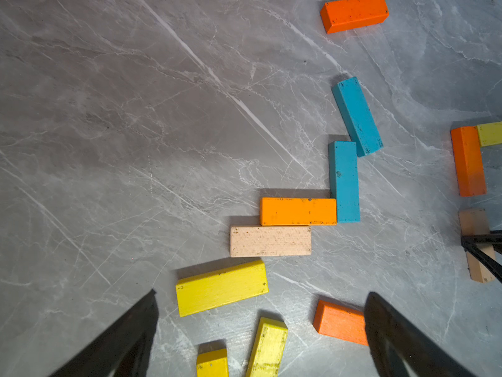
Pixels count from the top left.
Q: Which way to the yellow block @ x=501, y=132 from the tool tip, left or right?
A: right
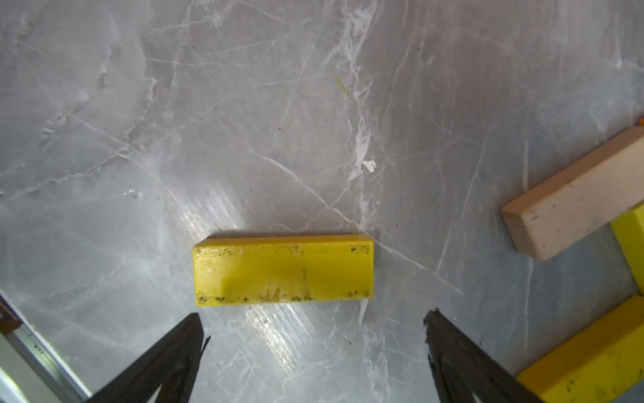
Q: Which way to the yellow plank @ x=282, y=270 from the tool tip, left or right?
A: left
